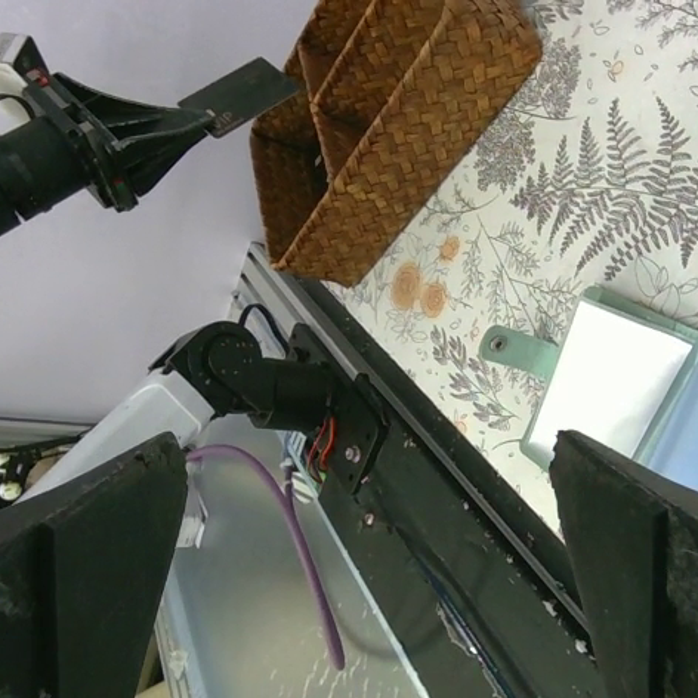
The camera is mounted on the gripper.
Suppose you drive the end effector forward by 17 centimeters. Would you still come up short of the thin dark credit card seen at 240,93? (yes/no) Yes.
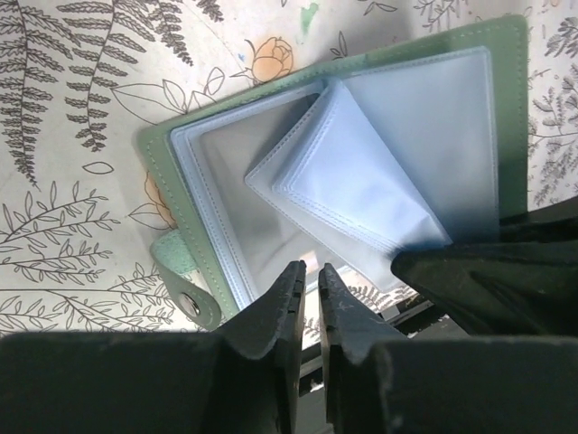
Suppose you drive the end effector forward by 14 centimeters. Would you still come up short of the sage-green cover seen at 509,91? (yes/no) No.
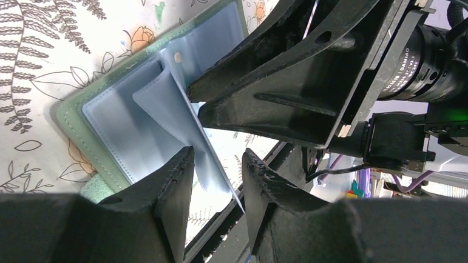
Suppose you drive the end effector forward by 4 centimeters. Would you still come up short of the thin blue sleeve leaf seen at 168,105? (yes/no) No.
